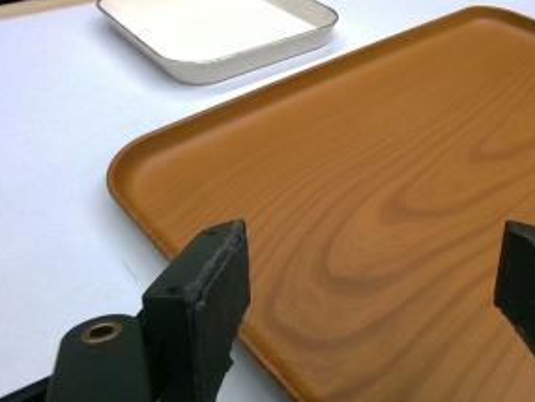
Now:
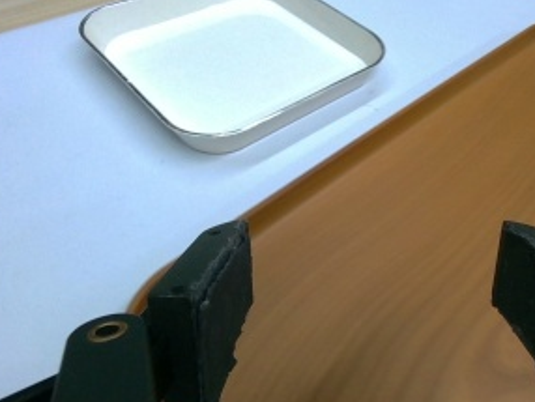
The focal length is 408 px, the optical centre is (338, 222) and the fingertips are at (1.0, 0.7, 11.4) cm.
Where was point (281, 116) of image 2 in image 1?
[251, 56]
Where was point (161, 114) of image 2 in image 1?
[152, 49]
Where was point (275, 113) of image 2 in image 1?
[246, 51]
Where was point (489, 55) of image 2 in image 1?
[426, 24]
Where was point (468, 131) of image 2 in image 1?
[402, 74]
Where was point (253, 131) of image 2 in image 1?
[227, 65]
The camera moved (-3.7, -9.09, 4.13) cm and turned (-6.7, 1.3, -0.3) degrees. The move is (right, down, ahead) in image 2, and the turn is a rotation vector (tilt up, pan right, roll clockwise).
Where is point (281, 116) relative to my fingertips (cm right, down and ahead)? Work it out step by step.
Match in image 1: (251, 56)
Lens distortion: small
With the camera's turn undone = (251, 56) rotated by (6.7, -1.3, 0.3) degrees = (237, -4)
Shift in y = -4 - 116 = -120 px
Pixels from centre = -4 - 222 = -226 px
Depth = (focal length × move down - pixels from centre × move ahead) / shift = (408 × (-9.09) - (-226) × 4.13) / (-120) = (-3708.72 - (-933.38)) / (-120) = -2775.34 / (-120) = 23.1 cm
Right of the camera = (x - centre x) × depth / focal length = (281 - 338) × 23.1 / 408 = -3.2 cm
Down from the camera = (y - centre y) × depth / focal length = (116 - 222) × 23.1 / 408 = -6.0 cm
Offset = (right, down, depth) - fingertips = (-3.2, -6.0, 23.1) - (1.0, 0.7, 11.4) = (-4.2, -6.7, 11.7) cm
Between the fingers? no
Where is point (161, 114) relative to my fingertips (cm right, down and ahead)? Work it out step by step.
Match in image 1: (152, 49)
Lens distortion: small
With the camera's turn undone = (152, 49) rotated by (6.7, -1.3, 0.3) degrees = (130, -14)
Shift in y = -14 - 114 = -128 px
Pixels from centre = -14 - 222 = -236 px
Depth = (focal length × move down - pixels from centre × move ahead) / shift = (408 × (-9.09) - (-236) × 4.13) / (-128) = (-3708.72 - (-974.68)) / (-128) = -2734.04 / (-128) = 21.4 cm
Right of the camera = (x - centre x) × depth / focal length = (161 - 338) × 21.4 / 408 = -9.3 cm
Down from the camera = (y - centre y) × depth / focal length = (114 - 222) × 21.4 / 408 = -5.7 cm
Offset = (right, down, depth) - fingertips = (-9.3, -5.7, 21.4) - (1.0, 0.7, 11.4) = (-10.3, -6.4, 10.0) cm
Between the fingers? no
